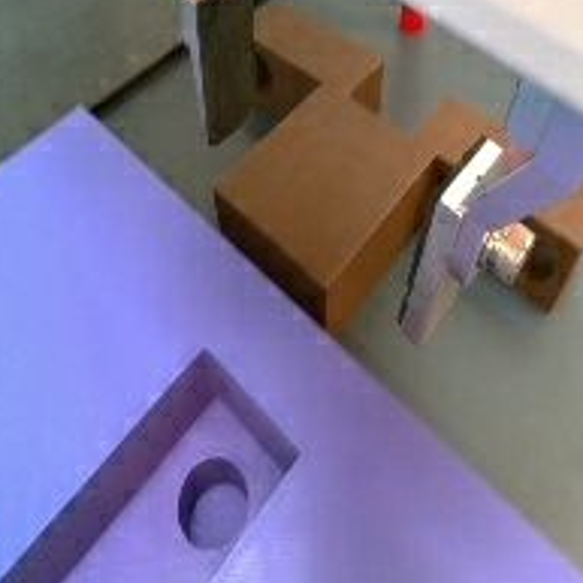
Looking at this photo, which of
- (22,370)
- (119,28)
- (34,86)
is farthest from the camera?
(119,28)

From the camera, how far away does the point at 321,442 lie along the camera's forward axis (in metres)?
0.11

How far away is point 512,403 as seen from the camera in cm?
17.3

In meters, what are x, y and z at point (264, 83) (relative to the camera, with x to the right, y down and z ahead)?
(-0.015, -0.085, 0.258)

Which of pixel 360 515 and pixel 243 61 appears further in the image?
pixel 243 61

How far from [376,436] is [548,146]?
0.193ft

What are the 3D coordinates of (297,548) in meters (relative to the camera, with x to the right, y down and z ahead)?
(0.001, 0.041, 0.099)

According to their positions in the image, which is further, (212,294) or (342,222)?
(342,222)

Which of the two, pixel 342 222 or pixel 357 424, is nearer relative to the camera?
pixel 357 424

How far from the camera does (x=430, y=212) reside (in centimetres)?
11.5

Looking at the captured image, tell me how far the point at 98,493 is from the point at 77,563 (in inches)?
0.68

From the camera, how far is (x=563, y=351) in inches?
7.18

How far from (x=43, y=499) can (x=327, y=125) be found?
151mm

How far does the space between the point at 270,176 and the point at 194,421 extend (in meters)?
0.09

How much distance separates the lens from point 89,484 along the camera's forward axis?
0.359ft

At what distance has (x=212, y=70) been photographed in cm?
15.6

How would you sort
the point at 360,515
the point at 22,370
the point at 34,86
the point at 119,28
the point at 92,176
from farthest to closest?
the point at 119,28, the point at 34,86, the point at 92,176, the point at 22,370, the point at 360,515

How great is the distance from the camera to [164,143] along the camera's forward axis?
0.25 metres

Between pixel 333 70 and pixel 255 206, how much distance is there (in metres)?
0.07

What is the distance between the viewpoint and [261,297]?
13.1 cm

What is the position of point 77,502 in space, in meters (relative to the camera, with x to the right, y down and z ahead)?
(-0.050, 0.037, 0.109)

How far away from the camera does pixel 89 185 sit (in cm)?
15.6
